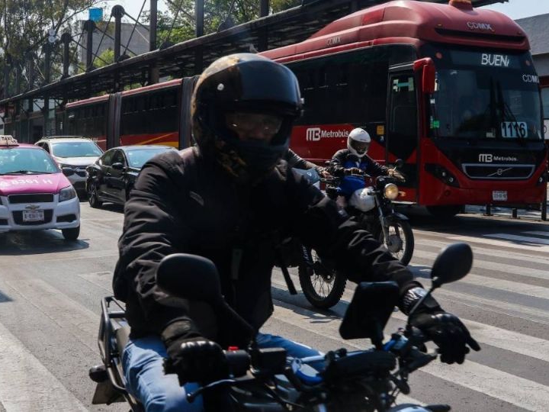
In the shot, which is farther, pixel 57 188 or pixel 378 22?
pixel 378 22

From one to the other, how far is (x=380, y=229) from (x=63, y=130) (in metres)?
30.4

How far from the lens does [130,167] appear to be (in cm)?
1658

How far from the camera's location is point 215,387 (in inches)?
81.3

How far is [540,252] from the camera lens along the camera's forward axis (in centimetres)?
1107

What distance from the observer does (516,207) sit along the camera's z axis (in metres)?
16.1

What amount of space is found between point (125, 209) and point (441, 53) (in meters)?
11.9

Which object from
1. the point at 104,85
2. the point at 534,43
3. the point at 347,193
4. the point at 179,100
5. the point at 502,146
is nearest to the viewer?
the point at 347,193

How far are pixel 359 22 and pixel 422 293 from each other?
13.6 meters

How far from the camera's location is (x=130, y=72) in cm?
3809

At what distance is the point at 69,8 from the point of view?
4745cm

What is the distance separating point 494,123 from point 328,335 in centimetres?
905

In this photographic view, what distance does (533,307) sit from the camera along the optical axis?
7350 millimetres

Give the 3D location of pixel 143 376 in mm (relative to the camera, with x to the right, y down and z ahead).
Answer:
(-418, 545, 2478)

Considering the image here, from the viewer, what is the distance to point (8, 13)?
1815 inches

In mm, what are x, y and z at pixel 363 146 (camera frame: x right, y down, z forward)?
(994, -671, 8796)

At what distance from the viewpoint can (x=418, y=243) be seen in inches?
472

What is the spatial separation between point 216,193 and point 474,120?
11.9 metres

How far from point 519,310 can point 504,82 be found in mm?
7975

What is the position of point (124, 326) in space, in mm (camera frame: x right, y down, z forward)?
(-572, 461, 2954)

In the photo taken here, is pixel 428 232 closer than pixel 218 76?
No

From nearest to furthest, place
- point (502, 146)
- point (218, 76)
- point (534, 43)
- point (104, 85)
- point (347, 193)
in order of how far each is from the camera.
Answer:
point (218, 76)
point (347, 193)
point (502, 146)
point (534, 43)
point (104, 85)

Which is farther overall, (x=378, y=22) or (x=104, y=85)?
(x=104, y=85)
